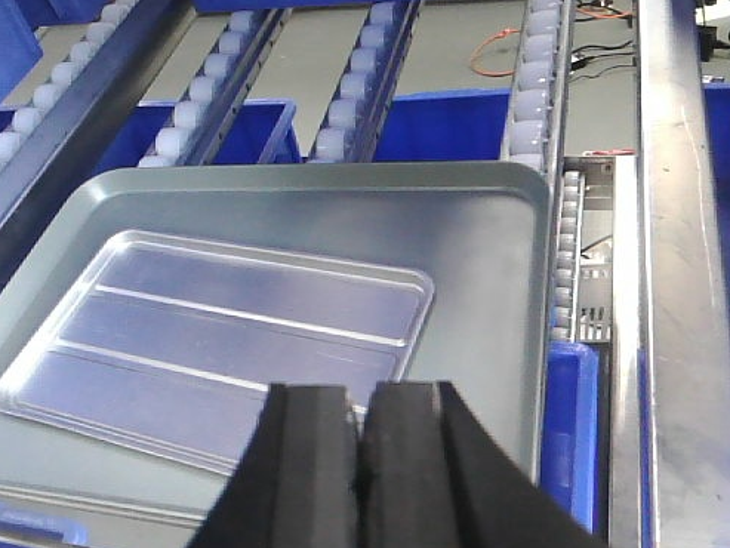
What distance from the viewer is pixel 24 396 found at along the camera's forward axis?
432mm

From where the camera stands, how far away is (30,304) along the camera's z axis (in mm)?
481

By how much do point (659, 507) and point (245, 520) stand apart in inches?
10.52

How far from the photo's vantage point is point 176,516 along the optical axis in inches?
13.90

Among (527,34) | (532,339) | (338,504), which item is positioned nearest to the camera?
(338,504)

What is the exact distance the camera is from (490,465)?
0.087 metres

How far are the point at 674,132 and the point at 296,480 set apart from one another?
1.404ft

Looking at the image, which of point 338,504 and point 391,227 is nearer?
point 338,504

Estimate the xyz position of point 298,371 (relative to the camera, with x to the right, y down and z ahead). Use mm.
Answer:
(-37, 53, 402)

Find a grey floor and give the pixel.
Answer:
(464, 49)

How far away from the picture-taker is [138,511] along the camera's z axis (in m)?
0.360

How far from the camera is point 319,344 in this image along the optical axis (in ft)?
1.353

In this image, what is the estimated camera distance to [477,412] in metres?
0.366

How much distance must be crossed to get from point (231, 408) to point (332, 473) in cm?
31.7

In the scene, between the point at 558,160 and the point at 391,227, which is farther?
the point at 558,160

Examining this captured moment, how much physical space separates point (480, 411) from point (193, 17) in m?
0.561

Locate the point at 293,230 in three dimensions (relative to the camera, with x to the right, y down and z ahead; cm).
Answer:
(-4.7, -2.9, 48.2)

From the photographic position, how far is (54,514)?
0.374 metres
